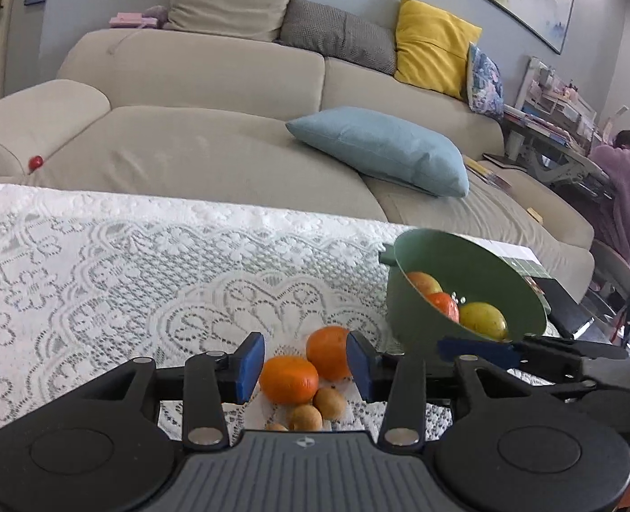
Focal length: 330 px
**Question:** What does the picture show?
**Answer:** A black gripper with blue fingertips is in front of some fruit on a lace-covered table, with a sofa behind it.

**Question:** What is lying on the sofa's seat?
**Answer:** It is a light blue cushion.

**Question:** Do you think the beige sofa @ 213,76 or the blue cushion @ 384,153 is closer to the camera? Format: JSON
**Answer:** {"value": "blue cushion"}

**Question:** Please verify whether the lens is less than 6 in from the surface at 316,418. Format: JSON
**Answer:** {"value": false}

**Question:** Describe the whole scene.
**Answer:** A table with a white lace cloth holds orange fruits, some small round brown items and a tilted green container with more fruit in it, with a black gripper in the foreground. Behind the table is a beige sofa with several cushions, and a cluttered desk stands at the right.

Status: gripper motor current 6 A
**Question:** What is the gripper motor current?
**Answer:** The gripper motor current is 6 A.

